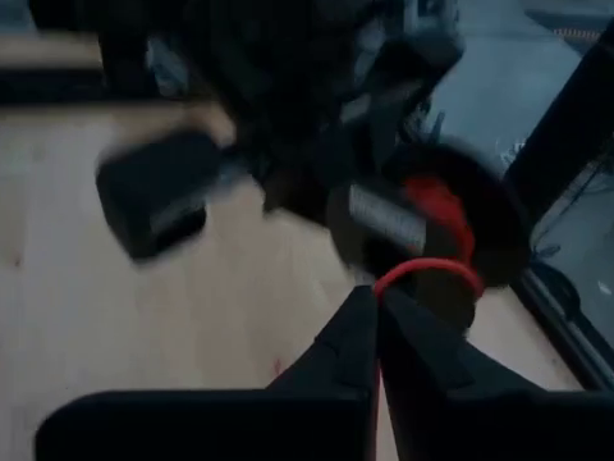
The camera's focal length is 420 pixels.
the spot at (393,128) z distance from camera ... 7.4 inches.
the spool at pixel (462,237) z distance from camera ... 5.6 inches.
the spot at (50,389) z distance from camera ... 12.7 inches.
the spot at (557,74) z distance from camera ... 115.7 inches.
